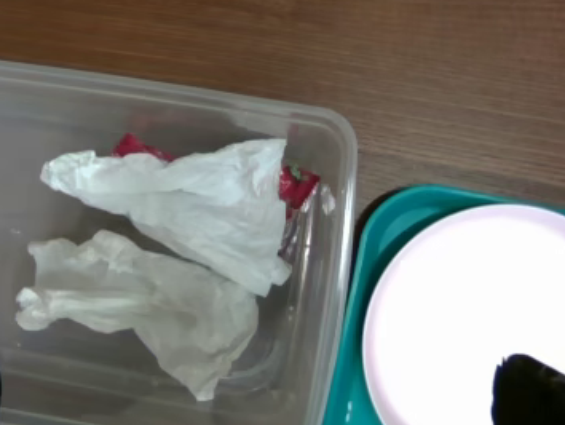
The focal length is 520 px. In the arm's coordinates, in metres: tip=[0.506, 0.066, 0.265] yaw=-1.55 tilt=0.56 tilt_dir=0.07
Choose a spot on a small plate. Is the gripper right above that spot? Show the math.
Small plate: pixel (508, 283)
Where the gripper would land: (257, 285)
Error right in the image ≈ 0.167 m
Error up in the image ≈ 0.001 m
Image right, in the arm's axes = (cos(yaw), sin(yaw)) = (cos(-1.55), sin(-1.55)) = (0.021, -1.000)
Image up, in the arm's axes = (-sin(yaw), cos(yaw)) = (1.000, 0.021)
Move = error right × image right + error up × image up = 0.167 × (0.021, -1.000) + 0.001 × (1.000, 0.021) = (0.005, -0.167) m
Target = tip + move = (0.506, 0.066) + (0.005, -0.167) = (0.511, -0.101) m
Distance to move = √(0.005² + (-0.167)²) = 0.167 m
Lined up (within 0.02 m)? 0.167 ≥ 0.02, so no
